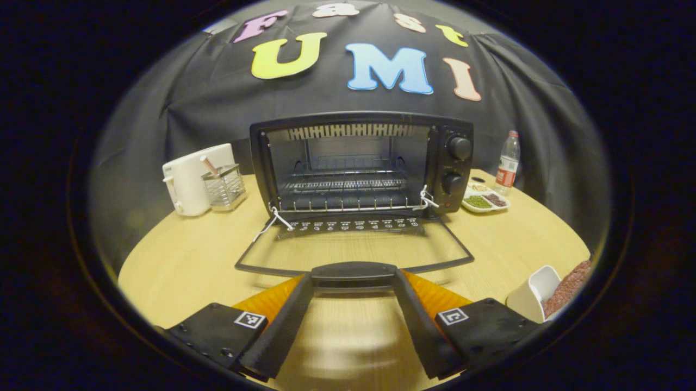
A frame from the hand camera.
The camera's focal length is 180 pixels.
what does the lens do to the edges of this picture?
dark, rounded fisheye edges

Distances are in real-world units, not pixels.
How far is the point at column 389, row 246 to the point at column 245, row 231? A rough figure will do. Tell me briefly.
Approximately 272 millimeters.

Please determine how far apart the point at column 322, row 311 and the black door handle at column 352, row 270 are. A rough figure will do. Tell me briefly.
Around 70 millimeters, point to point.

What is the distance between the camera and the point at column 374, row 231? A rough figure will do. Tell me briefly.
Roughly 289 millimeters.

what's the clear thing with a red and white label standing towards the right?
it's a plastic bottle.

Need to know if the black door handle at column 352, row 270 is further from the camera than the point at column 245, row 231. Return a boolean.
False

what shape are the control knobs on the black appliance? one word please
round

